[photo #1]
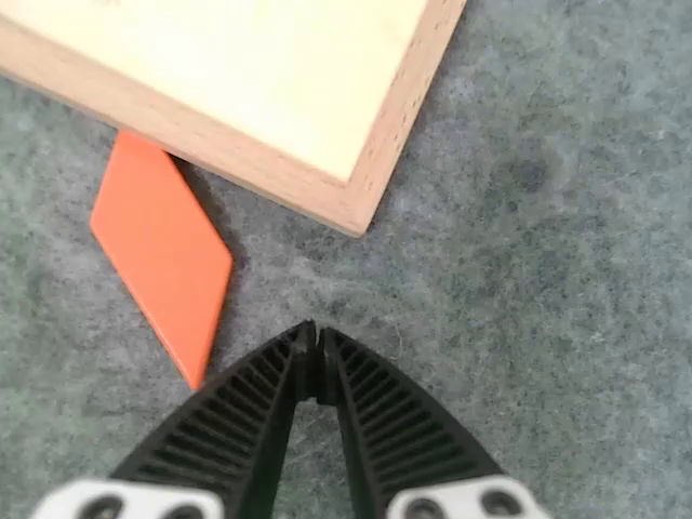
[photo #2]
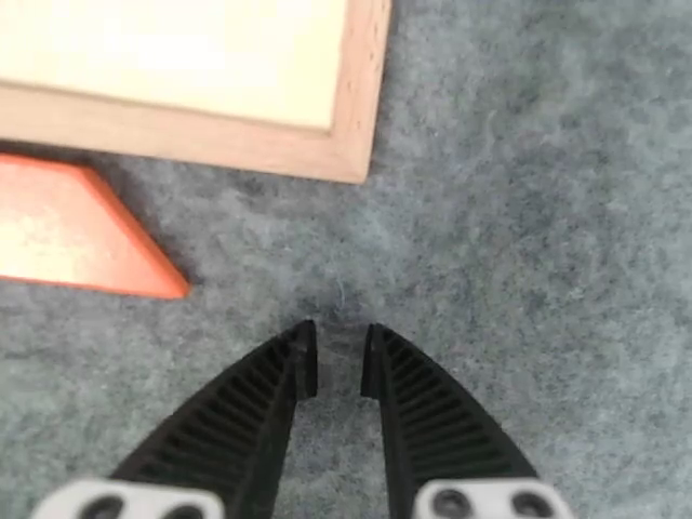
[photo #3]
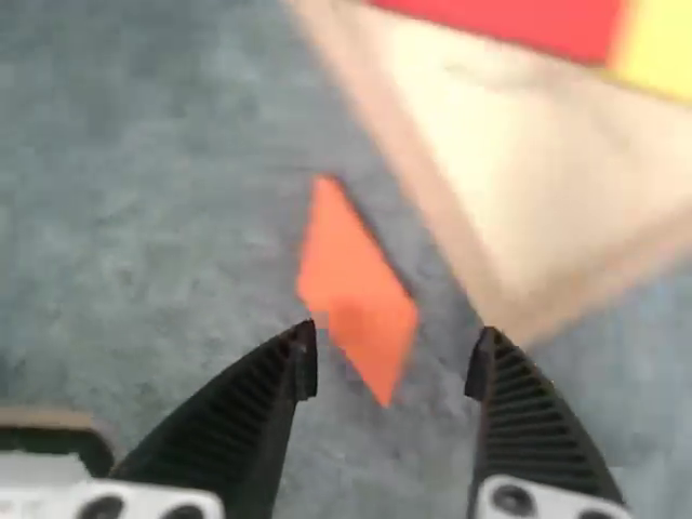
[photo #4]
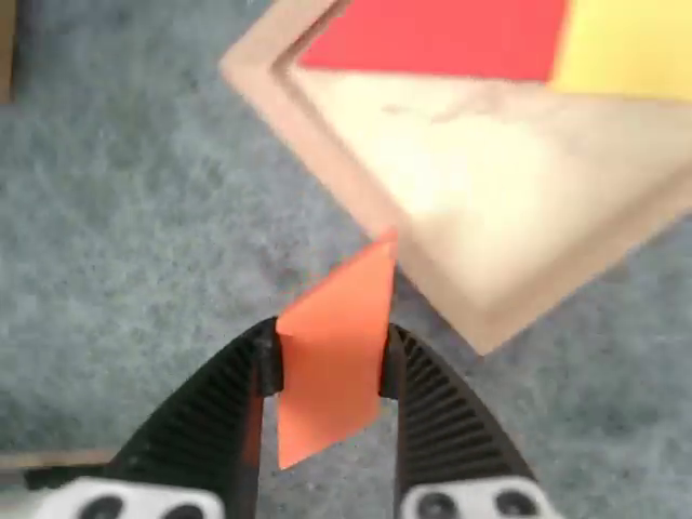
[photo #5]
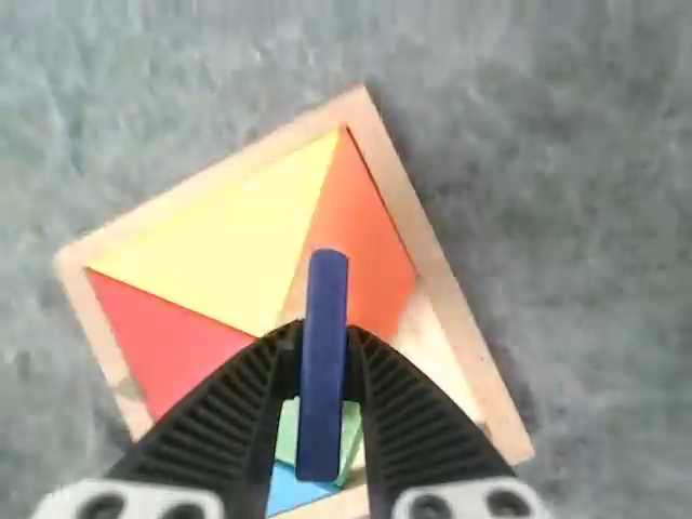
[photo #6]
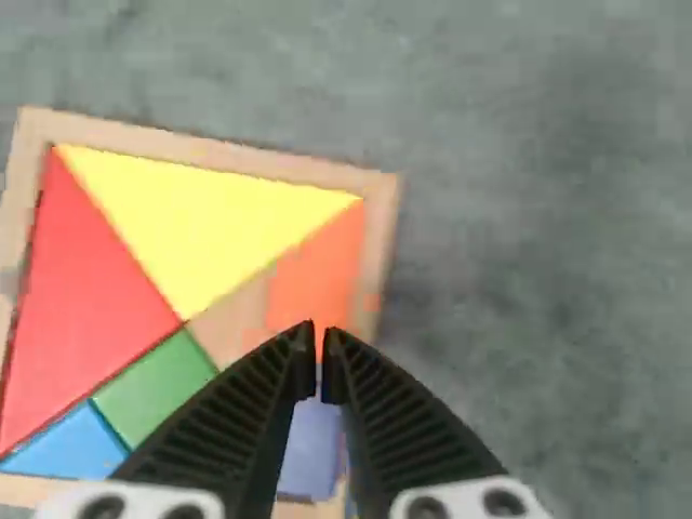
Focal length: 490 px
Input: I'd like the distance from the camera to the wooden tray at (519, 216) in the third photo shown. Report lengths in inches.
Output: Seen from the camera, the wooden tray at (519, 216) in the third photo shown lies at a depth of 5.8 inches.
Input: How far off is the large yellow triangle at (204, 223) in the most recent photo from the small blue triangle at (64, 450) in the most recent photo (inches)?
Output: The actual distance between the small blue triangle at (64, 450) in the most recent photo and the large yellow triangle at (204, 223) in the most recent photo is close to 3.2 inches.
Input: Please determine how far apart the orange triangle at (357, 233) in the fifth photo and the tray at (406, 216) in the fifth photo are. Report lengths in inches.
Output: The 3D distance between the orange triangle at (357, 233) in the fifth photo and the tray at (406, 216) in the fifth photo comes to 0.6 inches.
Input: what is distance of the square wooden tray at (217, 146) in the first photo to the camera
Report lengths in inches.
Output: Along the camera's viewing axis, the square wooden tray at (217, 146) in the first photo is 5.2 inches out.
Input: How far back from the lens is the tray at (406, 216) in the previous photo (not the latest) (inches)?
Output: The depth of the tray at (406, 216) in the previous photo (not the latest) is 5.8 inches.
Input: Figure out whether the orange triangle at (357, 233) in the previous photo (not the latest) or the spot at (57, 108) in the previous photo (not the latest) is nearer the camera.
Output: Comparing the spot at (57, 108) in the previous photo (not the latest) and the orange triangle at (357, 233) in the previous photo (not the latest), the smaller distance from the camera belongs to the orange triangle at (357, 233) in the previous photo (not the latest).
